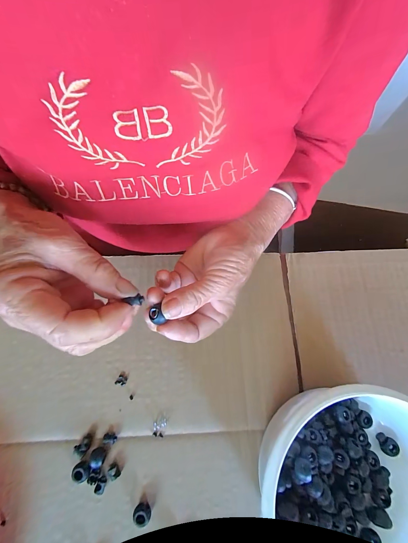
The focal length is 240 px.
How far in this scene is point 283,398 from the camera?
0.257 m

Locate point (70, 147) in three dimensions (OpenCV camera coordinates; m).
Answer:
(-0.090, -0.083, 0.164)

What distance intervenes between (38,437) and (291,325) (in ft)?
0.930

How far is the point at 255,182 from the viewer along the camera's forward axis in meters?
0.221

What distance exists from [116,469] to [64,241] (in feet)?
0.729

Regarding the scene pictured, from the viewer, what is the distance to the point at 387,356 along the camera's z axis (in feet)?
0.887

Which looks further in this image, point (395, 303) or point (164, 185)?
point (395, 303)

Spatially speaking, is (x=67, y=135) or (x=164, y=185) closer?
(x=67, y=135)

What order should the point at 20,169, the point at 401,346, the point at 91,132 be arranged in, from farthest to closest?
the point at 401,346 > the point at 20,169 > the point at 91,132

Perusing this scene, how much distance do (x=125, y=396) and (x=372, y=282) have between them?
0.308 m

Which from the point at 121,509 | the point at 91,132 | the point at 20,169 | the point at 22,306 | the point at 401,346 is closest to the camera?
the point at 22,306

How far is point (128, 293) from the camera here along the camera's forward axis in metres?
0.161

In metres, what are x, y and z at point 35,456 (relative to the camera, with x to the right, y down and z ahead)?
(-0.163, 0.179, 0.237)

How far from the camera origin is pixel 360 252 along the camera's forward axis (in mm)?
308

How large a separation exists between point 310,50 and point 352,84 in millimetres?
55

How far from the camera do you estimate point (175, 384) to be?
0.843 ft

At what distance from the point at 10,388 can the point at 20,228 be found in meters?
0.199

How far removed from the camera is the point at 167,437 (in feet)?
0.805

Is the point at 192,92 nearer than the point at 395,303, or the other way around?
the point at 192,92

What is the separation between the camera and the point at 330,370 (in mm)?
265

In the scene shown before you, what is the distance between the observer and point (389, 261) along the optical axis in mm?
301

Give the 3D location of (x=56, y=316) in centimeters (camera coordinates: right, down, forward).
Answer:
(-8.0, 2.5, 13.4)

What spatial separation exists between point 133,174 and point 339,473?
304 millimetres
